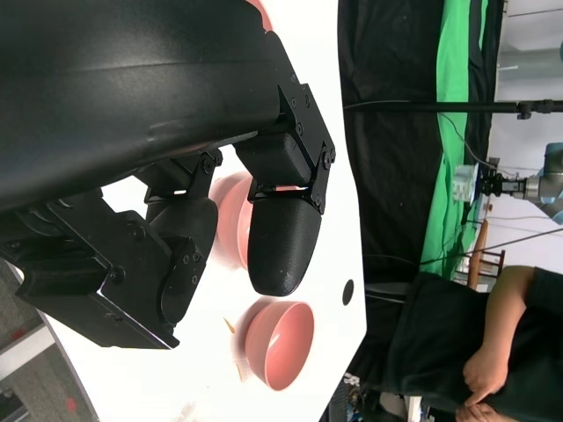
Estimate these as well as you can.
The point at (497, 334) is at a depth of 32.7 inches.
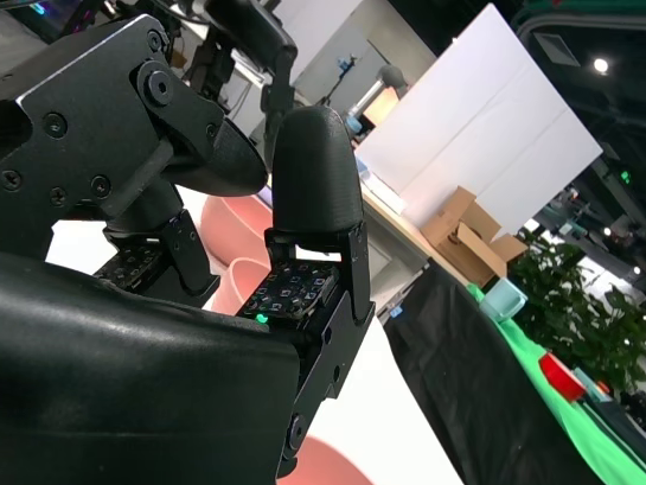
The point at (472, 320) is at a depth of 43.2 inches.
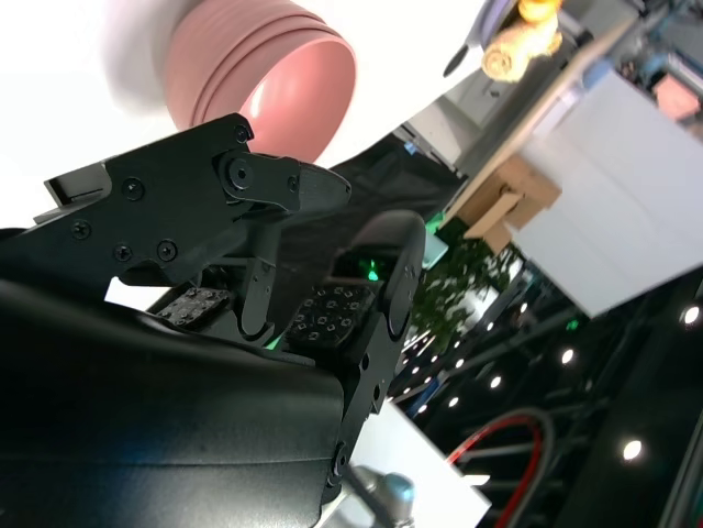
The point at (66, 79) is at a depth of 9.1 inches.
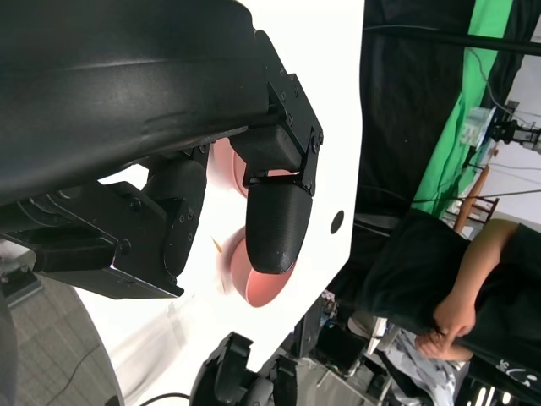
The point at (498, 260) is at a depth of 32.9 inches.
